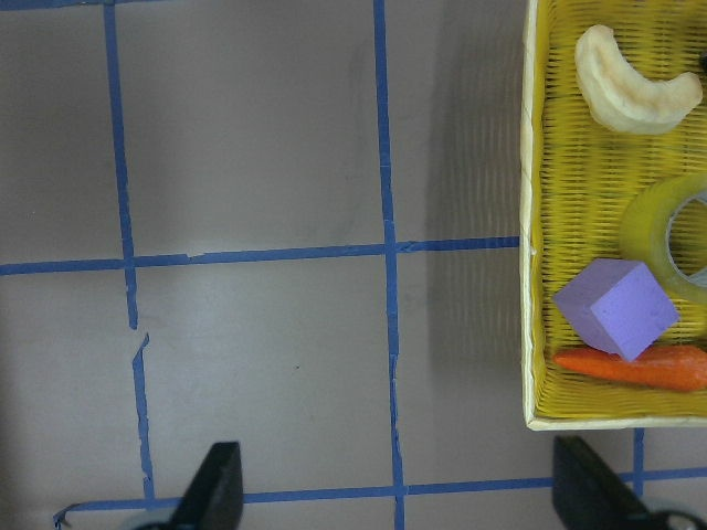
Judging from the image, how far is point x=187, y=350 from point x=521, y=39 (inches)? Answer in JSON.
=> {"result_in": 16.4}
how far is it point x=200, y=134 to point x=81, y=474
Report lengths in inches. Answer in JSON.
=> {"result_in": 13.6}
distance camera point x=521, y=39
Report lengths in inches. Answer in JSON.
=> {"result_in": 17.9}
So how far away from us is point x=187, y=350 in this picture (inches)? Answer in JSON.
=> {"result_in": 19.0}
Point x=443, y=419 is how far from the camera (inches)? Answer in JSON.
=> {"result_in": 19.3}
